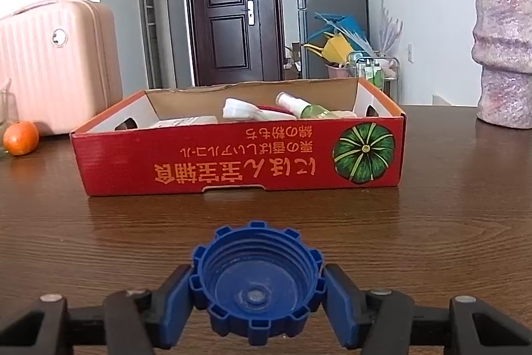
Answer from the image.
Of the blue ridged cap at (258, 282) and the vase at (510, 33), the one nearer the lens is the blue ridged cap.
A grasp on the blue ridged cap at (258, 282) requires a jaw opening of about 4 cm.
